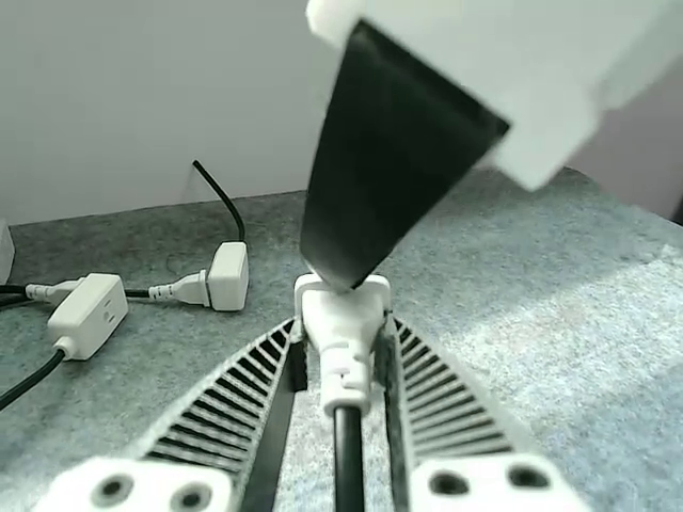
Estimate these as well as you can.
The width of the plug at pixel column 93, row 309 is 33 mm.
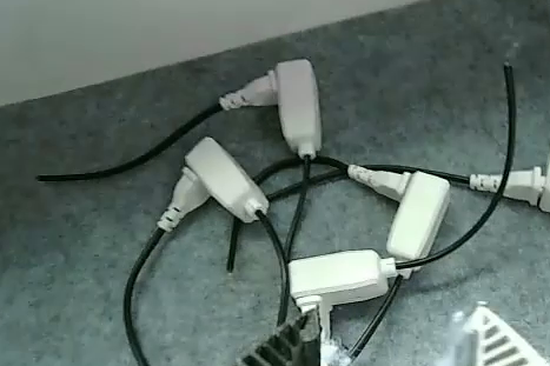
The width of the white plug at pixel column 226, row 181 is 22 mm.
